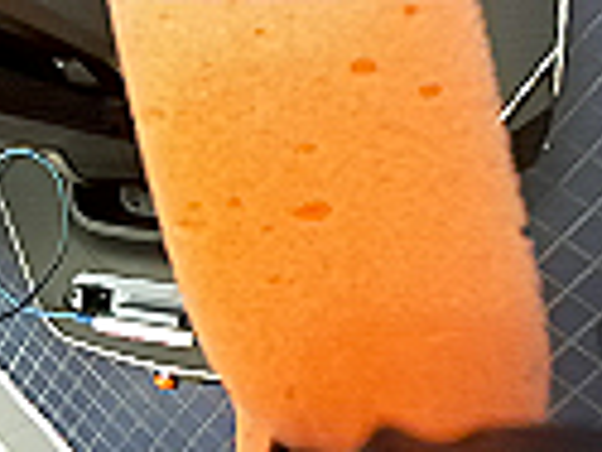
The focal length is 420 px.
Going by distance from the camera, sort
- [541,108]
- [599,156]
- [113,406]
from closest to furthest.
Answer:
[541,108]
[599,156]
[113,406]

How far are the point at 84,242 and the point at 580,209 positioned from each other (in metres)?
0.645

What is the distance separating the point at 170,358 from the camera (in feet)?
1.342

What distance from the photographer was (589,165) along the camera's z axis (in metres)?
0.614

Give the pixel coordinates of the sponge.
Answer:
[329, 218]

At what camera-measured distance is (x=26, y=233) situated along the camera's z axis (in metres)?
0.455

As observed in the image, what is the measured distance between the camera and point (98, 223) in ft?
1.328

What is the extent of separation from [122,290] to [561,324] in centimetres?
60.1

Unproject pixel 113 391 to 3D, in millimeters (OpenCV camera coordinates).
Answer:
(-398, 353, 848)

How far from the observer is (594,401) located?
0.642 m

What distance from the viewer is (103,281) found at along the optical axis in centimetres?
43.0

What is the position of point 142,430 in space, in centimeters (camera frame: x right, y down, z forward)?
(-33.2, 42.9, 84.2)

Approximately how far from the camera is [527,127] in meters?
0.367

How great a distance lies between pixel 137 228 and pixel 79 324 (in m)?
0.136

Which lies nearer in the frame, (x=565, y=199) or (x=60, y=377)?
(x=565, y=199)

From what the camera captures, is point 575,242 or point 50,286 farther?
point 575,242

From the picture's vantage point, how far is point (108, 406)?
33.69 inches

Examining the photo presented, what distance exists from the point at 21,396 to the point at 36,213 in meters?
0.719
